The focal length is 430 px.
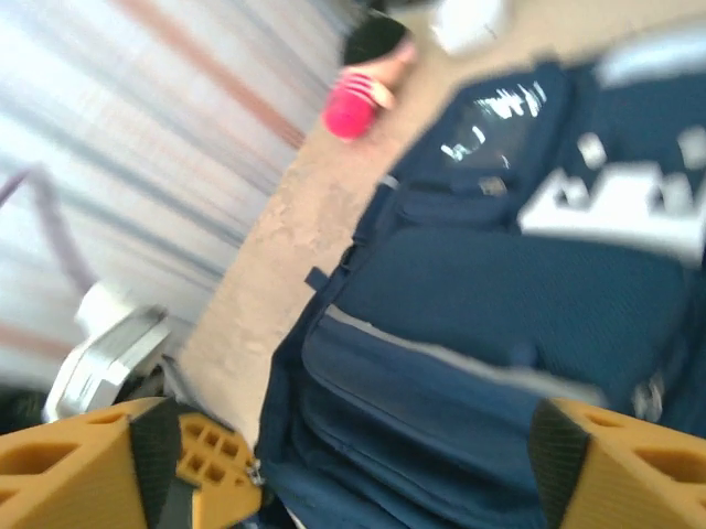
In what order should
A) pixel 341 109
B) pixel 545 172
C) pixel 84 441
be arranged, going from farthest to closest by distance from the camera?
1. pixel 341 109
2. pixel 545 172
3. pixel 84 441

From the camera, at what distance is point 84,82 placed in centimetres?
59.7

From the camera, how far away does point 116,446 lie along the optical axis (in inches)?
2.81

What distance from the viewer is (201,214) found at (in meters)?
0.739

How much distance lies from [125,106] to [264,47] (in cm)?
24.4

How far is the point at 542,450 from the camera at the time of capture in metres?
0.089

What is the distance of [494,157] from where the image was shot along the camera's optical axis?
36.0 centimetres

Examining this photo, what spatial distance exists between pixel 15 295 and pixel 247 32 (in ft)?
1.759

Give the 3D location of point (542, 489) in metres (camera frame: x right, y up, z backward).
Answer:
(0.039, -0.048, -0.089)

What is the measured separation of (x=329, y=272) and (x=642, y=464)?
497 mm

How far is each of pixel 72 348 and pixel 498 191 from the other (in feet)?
2.260

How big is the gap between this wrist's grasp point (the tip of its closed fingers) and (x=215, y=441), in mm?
203

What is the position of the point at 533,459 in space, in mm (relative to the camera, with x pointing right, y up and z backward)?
(39, -43, -93)

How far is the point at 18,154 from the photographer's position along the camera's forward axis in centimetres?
57.8

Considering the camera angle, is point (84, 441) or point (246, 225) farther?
point (246, 225)

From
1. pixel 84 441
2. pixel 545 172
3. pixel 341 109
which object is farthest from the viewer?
pixel 341 109

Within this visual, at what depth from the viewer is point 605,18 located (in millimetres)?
426

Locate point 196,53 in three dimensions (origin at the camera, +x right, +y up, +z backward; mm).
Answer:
(-246, 327, -666)

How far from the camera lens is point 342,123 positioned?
1.989ft

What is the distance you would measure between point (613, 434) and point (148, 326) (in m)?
0.223

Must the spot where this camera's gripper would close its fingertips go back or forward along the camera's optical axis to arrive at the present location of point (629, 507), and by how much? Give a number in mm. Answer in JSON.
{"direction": "back", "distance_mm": 31}

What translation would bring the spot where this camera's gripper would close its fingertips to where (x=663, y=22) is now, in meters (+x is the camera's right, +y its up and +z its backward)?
(0.275, 0.251, -0.288)

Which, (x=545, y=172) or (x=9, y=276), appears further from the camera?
(x=9, y=276)

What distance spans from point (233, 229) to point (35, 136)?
0.313 meters

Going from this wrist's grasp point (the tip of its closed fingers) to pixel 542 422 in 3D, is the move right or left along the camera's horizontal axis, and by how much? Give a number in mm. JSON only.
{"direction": "right", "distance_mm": 38}

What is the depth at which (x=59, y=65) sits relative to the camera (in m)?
0.576

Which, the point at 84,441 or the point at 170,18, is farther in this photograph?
the point at 170,18
